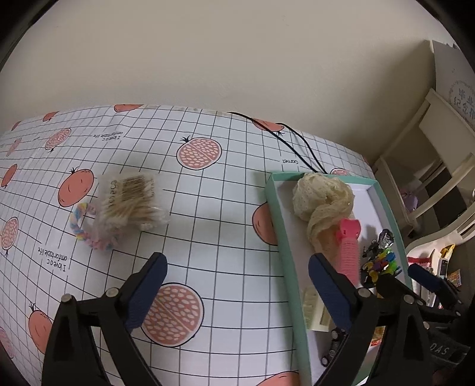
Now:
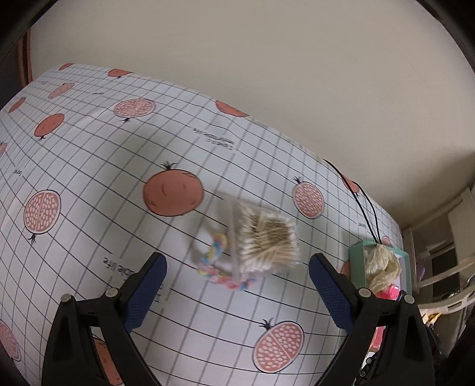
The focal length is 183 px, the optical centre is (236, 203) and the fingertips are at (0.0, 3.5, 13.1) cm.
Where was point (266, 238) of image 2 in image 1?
[121, 196]
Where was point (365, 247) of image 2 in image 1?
[286, 181]
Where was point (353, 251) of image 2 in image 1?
[268, 190]
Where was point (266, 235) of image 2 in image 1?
[122, 194]
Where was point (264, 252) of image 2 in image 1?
[116, 208]
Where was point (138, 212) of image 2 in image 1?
[54, 209]
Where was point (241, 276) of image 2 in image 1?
[104, 234]
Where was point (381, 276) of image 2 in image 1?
[321, 211]
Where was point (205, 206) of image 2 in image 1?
[93, 189]
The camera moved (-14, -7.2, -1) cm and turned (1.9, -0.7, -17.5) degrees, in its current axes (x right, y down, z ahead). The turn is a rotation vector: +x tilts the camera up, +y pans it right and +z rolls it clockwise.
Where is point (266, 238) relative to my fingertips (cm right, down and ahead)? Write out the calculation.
In image 1: (121, 196)
Lens distortion: too large to triangulate
Depth ≈ 17.5 cm
Right of the camera = (x − centre x) × depth / focal length = (266 − 236) × 17.5 / 183 = 2.9 cm
Down from the camera = (y − centre y) × depth / focal length = (238 − 203) × 17.5 / 183 = 3.3 cm
From the fingertips = (right, down, depth) − fingertips = (2.9, 3.3, 17.5) − (0.0, 3.5, 13.1) = (2.9, -0.2, 4.4) cm
Would closing now pinch that exact spot? no
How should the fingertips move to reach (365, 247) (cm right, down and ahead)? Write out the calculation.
In image 1: (286, 181)
Lens distortion: too large to triangulate
Depth ≈ 24.3 cm
Right of the camera ≈ 21.6 cm
Down from the camera ≈ 7.2 cm
From the fingertips = (right, down, depth) − fingertips = (21.6, 7.2, 24.3) − (0.0, 3.5, 13.1) = (21.6, 3.7, 11.2) cm
Would closing now pinch that exact spot? no
